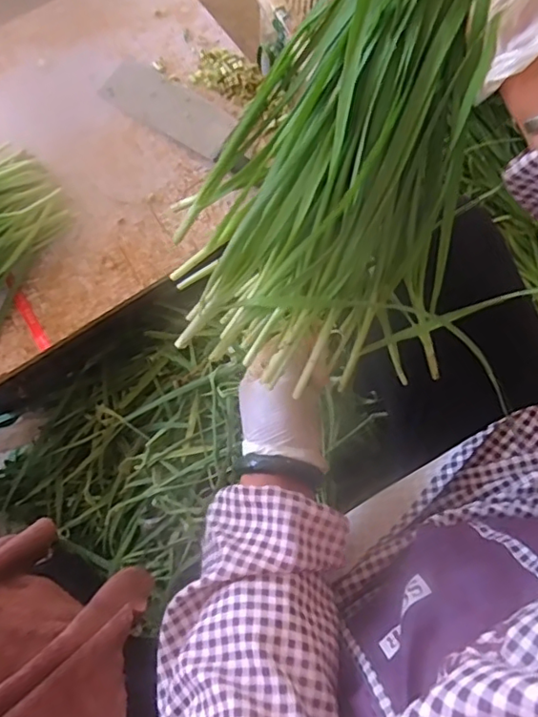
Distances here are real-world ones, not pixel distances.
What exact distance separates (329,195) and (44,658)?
0.356 metres

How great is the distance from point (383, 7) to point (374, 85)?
1.50 inches

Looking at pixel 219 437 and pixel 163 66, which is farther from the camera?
pixel 163 66

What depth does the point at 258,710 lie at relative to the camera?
319 mm

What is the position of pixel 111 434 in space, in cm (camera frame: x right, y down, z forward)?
(-19.0, 9.1, 68.5)

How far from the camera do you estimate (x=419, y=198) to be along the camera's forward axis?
0.365m

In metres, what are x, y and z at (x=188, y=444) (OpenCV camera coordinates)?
(-0.090, 0.096, 0.635)

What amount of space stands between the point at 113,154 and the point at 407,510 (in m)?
0.533

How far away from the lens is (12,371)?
624 millimetres

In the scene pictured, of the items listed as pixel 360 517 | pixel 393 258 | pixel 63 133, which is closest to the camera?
pixel 393 258

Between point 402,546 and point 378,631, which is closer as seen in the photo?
point 378,631

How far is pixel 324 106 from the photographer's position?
34.5 centimetres

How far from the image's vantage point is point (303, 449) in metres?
0.440

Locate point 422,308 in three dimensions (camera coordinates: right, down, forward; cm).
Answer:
(11.2, -3.7, 41.6)

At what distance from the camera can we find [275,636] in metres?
0.350

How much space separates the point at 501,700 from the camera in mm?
205

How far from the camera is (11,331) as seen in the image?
0.627m

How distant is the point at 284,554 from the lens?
0.380 metres

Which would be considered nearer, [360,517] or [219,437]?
[360,517]

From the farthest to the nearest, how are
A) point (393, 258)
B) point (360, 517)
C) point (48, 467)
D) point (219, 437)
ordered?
1. point (48, 467)
2. point (219, 437)
3. point (360, 517)
4. point (393, 258)

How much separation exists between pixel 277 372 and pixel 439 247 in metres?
0.142

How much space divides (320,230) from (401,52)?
0.355ft

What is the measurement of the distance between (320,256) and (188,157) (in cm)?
39.6
